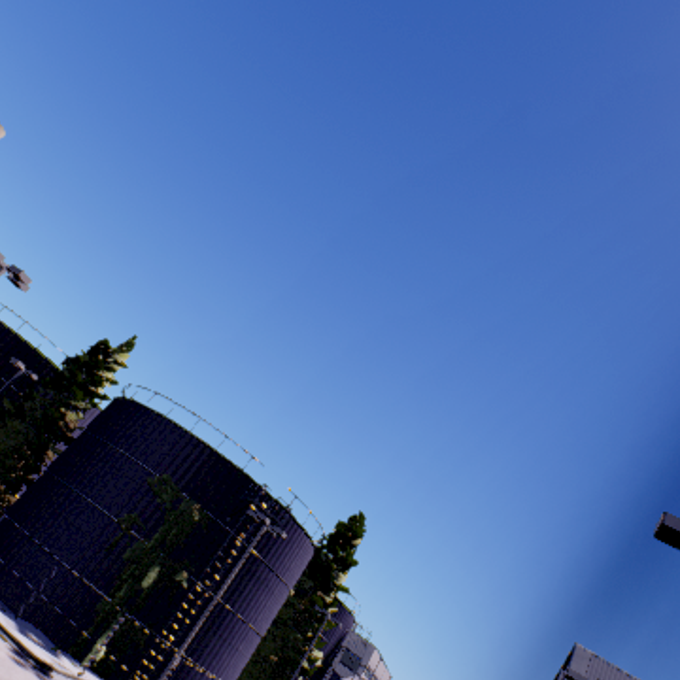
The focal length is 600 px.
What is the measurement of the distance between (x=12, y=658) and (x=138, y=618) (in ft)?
30.8

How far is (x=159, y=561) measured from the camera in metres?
37.0

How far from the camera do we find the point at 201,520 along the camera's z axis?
127 ft

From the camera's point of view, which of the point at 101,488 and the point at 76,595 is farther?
the point at 101,488

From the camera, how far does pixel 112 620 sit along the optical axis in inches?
1415

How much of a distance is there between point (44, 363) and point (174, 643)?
24.1m

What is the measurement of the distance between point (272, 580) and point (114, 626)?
37.4 ft

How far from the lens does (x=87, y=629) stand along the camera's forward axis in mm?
35561

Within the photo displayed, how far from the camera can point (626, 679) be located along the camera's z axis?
36.7 meters

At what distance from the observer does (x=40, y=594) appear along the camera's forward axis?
3611 centimetres

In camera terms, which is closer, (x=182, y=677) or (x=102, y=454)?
(x=182, y=677)

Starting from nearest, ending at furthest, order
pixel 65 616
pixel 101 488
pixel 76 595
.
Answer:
1. pixel 65 616
2. pixel 76 595
3. pixel 101 488

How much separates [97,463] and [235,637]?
44.1 ft

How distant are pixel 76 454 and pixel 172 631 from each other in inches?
496

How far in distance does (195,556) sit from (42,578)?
7910mm

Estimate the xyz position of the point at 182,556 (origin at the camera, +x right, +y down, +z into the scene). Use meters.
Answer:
(-8.76, 11.89, 37.87)

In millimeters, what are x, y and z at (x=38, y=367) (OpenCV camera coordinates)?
(-23018, 1463, 49797)

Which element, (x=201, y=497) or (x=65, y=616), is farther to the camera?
(x=201, y=497)

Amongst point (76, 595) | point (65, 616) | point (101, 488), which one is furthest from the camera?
point (101, 488)

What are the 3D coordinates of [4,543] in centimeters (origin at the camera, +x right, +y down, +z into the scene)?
(-1901, 1111, 3871)

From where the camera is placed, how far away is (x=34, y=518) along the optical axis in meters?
39.1

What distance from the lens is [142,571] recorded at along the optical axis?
36920 millimetres

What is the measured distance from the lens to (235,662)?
1613 inches
